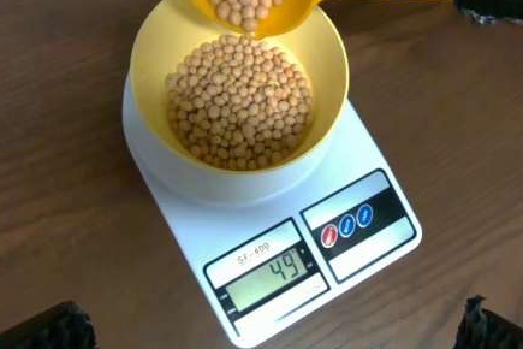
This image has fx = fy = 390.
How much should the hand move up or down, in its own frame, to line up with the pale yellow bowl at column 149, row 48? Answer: Move the gripper 1.9 inches up.
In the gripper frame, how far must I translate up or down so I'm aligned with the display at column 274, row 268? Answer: Move the gripper 3.3 inches down.
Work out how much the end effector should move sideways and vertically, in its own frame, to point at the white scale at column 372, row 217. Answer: You'd move 2.6 inches right and 2.4 inches down.
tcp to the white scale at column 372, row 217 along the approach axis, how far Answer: It's 6.4 inches.
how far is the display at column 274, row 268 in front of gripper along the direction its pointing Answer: Looks like 5.4 inches.
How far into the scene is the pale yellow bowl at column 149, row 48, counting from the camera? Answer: Around 8.5 inches.
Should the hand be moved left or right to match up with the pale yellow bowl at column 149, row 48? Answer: left
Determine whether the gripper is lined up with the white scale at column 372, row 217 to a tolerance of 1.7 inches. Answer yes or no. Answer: No
